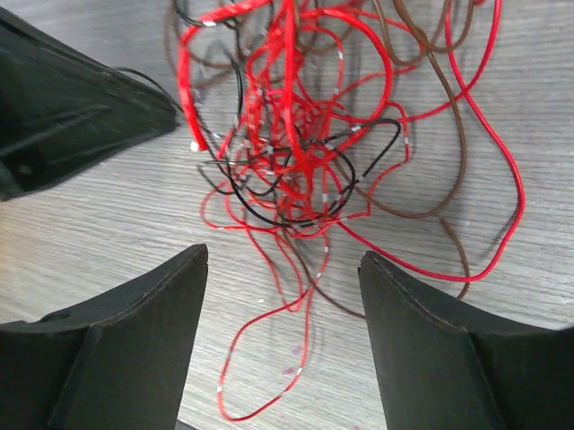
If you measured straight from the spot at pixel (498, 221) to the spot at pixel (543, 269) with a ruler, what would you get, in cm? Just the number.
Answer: 2.5
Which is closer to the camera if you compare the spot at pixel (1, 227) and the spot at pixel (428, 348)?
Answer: spot at pixel (428, 348)
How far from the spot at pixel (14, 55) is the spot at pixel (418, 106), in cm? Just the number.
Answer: 15.6
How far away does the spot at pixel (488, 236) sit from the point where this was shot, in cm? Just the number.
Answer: 14.5
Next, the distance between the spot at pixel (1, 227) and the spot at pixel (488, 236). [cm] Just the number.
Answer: 37.1
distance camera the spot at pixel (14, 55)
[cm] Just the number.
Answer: 12.6
